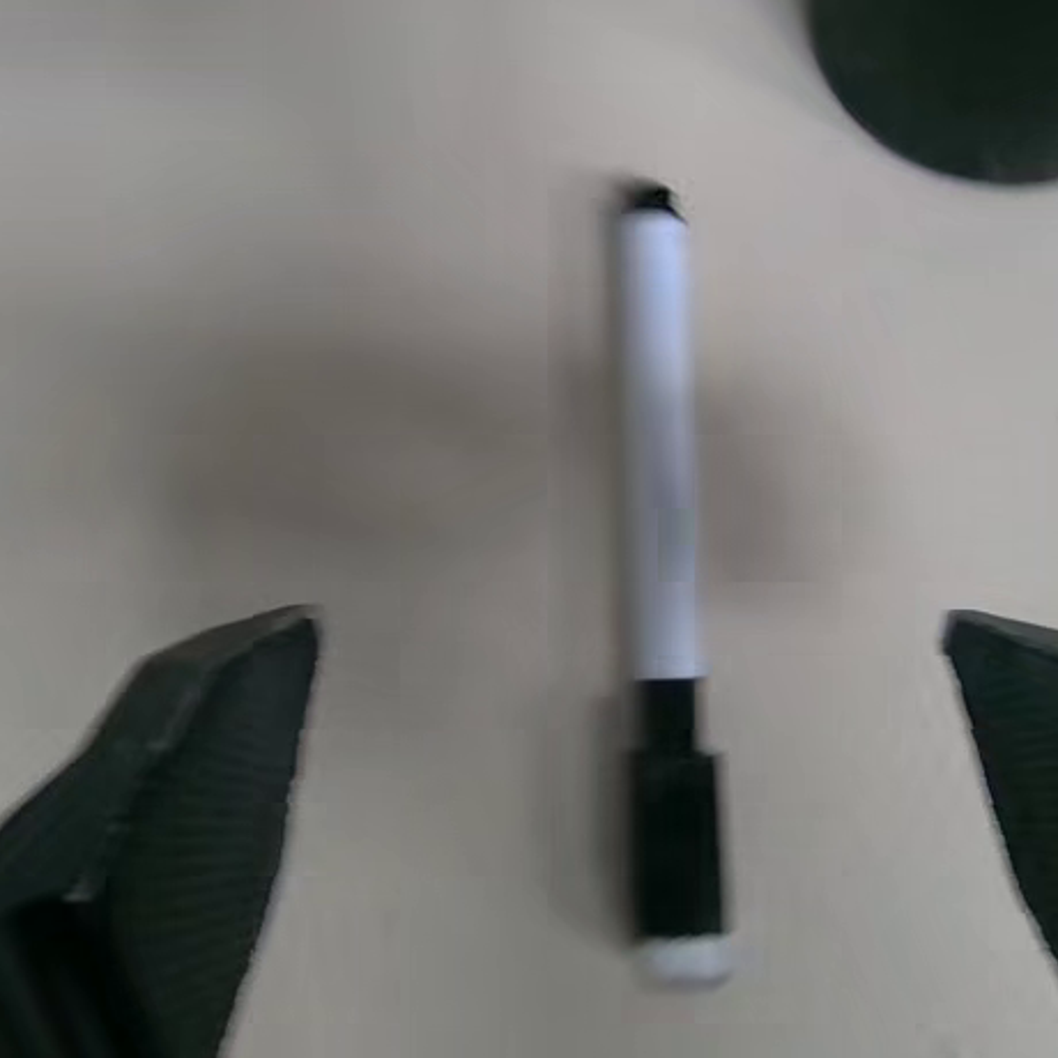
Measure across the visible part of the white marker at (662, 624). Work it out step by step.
True size: about 11.3 cm
Edges: (637, 187), (684, 984)
Size in pixels = sqrt((684 - 637)^2 + (984 - 187)^2) = 798 px
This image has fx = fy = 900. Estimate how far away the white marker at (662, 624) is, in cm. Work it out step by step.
Depth = focal length * true size / size in pixels = 900 * 11.3 / 798 = 12.7 cm
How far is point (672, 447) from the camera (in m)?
0.13
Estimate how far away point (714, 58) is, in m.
0.14
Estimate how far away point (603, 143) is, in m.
0.14
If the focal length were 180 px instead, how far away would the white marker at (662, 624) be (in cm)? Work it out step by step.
Depth = focal length * true size / size in pixels = 180 * 11.3 / 798 = 2.5 cm
